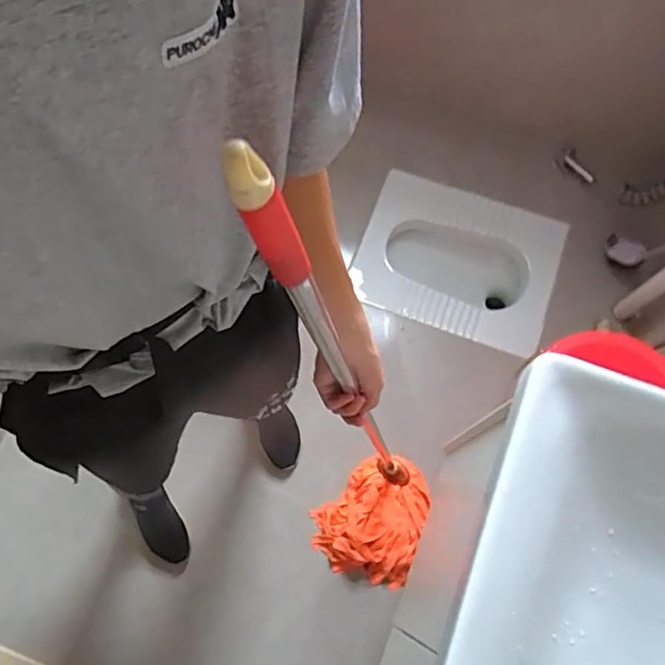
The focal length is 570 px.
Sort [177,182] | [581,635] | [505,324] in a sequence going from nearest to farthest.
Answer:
[177,182], [581,635], [505,324]

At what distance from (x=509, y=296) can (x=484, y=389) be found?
15.53 inches

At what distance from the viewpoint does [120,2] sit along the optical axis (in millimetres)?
244

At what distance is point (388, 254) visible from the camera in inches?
68.98

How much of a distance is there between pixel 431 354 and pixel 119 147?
1.440 meters

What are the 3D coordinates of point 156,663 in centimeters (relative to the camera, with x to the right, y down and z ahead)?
(-42.6, 79.9, 124.7)

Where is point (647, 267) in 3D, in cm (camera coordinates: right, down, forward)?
(85.3, -16.0, 169.8)

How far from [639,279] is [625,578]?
3.771 feet

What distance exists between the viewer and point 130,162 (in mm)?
299

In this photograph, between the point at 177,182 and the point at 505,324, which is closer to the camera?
the point at 177,182

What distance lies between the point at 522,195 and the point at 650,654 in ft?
4.996

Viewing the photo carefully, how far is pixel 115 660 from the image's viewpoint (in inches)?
48.14

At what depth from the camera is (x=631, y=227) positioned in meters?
1.764

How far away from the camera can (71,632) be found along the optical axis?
1.217 meters

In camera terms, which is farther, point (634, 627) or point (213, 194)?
point (634, 627)

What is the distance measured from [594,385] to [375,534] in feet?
2.587

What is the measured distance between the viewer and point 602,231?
5.985 feet

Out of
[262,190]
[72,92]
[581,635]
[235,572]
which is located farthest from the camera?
[235,572]

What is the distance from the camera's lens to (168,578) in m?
1.361

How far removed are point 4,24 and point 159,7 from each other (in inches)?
2.70

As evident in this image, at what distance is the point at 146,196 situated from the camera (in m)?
0.323

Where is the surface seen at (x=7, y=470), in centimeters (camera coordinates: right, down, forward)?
(-79.7, 34.0, 128.9)

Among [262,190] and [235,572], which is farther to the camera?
[235,572]
